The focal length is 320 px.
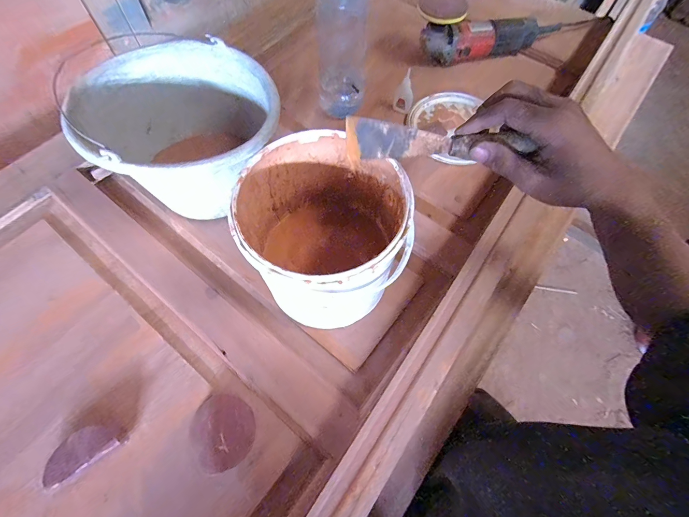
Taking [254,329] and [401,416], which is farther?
[254,329]

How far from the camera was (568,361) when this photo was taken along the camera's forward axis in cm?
152.7

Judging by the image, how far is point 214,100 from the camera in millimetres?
561

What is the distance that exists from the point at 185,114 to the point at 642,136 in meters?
0.771

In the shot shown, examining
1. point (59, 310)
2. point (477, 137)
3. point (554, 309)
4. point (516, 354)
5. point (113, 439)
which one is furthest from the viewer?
point (554, 309)

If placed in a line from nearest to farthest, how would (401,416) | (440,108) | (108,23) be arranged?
(401,416) < (440,108) < (108,23)

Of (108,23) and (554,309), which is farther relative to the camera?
(554,309)

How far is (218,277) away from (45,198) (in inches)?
13.33

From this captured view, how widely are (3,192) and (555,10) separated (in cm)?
123.3

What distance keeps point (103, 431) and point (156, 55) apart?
1.653ft

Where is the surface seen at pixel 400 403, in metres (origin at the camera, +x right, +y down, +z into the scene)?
(0.060, 0.156, 0.346)

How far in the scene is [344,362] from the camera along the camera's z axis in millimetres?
428

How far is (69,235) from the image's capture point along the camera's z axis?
508 mm

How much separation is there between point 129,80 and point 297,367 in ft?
1.550

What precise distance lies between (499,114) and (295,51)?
0.571 meters

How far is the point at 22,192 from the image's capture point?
53.5 cm

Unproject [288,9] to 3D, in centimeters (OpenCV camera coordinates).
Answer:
(-12.8, -57.2, 73.5)

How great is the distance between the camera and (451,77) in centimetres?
68.9

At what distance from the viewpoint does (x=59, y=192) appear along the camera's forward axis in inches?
21.00

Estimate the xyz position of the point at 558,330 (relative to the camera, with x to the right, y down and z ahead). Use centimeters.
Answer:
(107.5, 36.1, 161.3)

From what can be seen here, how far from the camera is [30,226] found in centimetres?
51.0

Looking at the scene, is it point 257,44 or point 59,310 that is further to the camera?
point 257,44

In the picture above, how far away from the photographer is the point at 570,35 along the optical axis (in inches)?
28.23
